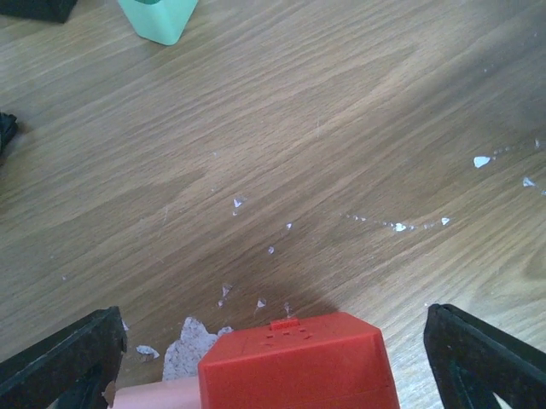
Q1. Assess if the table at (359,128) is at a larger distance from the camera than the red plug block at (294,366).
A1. Yes.

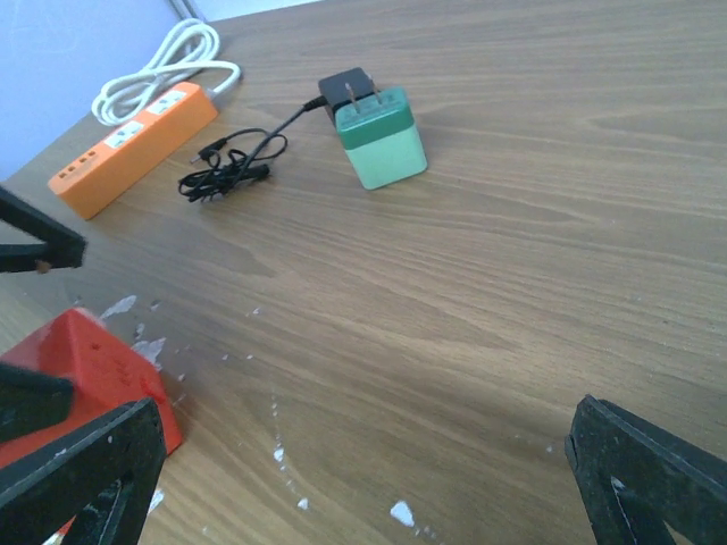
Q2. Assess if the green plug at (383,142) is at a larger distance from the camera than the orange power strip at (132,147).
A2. No.

